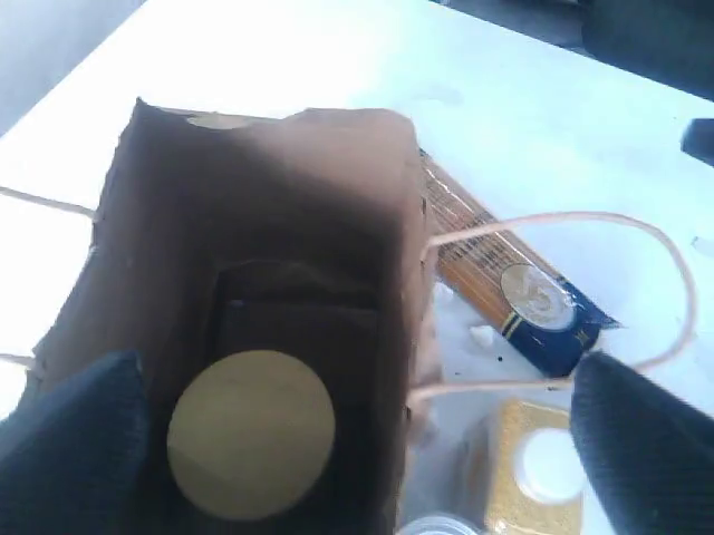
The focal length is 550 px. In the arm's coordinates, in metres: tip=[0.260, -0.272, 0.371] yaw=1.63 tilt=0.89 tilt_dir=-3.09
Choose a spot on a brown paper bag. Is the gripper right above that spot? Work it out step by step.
Brown paper bag: pixel (249, 234)
Going straight down, the gripper lands at: (351, 515)
Gap right in the image ≈ -0.078 m
Gap up in the image ≈ 0.174 m
Image right, in the arm's axes = (cos(yaw), sin(yaw)) = (cos(1.63), sin(1.63)) = (-0.059, 0.998)
Image up, in the arm's axes = (-sin(yaw), cos(yaw)) = (-0.998, -0.059)
Move = gap right · image right + gap up · image up = -0.078 · (-0.059, 0.998) + 0.174 · (-0.998, -0.059) = (-0.169, -0.088) m
New position = tip + move = (0.260, -0.272) + (-0.169, -0.088) = (0.091, -0.360) m
Distance to move = √((-0.169)² + (-0.088)²) = 0.191 m
Lined up (within 0.02 m)? 0.191 ≥ 0.02, so no
